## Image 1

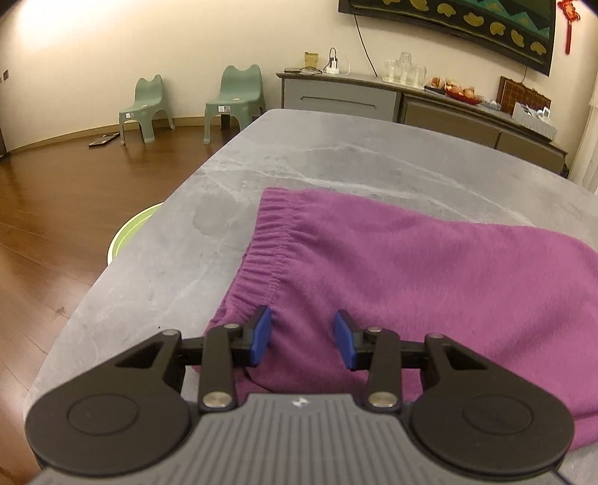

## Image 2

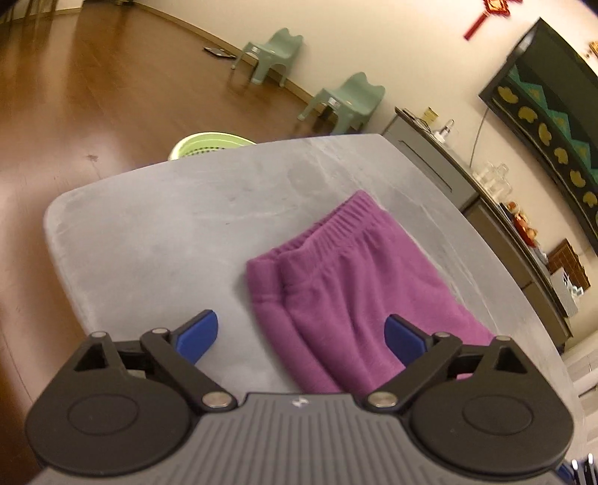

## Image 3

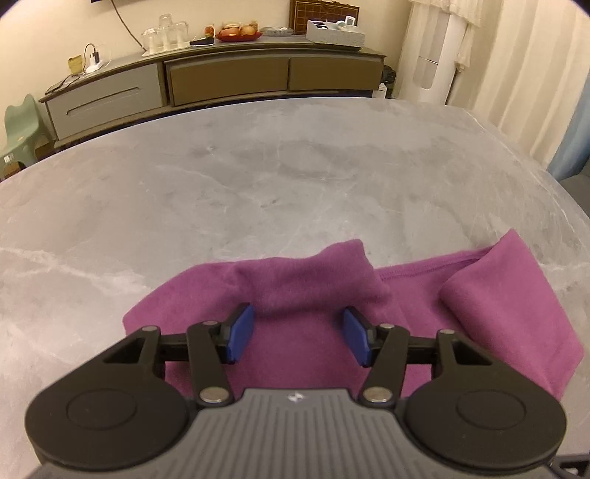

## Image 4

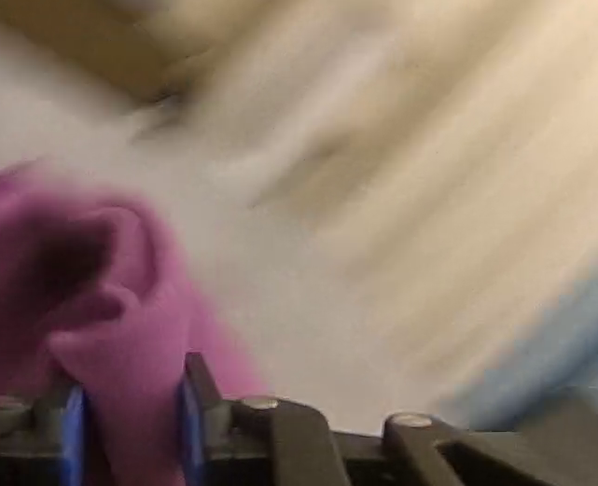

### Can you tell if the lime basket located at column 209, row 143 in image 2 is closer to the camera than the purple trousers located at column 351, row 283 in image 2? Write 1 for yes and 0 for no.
0

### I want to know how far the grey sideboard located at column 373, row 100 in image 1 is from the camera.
About 48.3 in from the camera.

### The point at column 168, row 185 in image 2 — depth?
Its depth is about 7.9 in.

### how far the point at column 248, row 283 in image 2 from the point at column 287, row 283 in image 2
It comes to 1.1 in.

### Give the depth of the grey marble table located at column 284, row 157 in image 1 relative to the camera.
Roughly 14.2 in from the viewpoint.

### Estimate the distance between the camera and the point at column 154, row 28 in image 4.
Approximately 60.5 in.

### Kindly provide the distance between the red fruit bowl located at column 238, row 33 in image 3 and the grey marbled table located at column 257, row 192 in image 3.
I'd say 48.0 in.

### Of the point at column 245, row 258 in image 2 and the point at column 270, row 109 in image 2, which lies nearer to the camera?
The point at column 245, row 258 in image 2.

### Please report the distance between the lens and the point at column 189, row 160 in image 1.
56.5 in.

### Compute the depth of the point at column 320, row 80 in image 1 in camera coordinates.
Depth: 48.3 in.

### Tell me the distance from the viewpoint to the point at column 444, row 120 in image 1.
It's 45.6 in away.

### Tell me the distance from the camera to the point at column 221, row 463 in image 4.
That's 3.9 in.

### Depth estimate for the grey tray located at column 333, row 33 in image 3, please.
It's about 40.3 in away.

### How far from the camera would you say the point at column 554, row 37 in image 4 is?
The point at column 554, row 37 in image 4 sits about 76.7 in away.

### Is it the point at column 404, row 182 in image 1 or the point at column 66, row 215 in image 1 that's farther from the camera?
The point at column 66, row 215 in image 1 is deeper.

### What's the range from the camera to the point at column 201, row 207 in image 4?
That's 20.6 in.

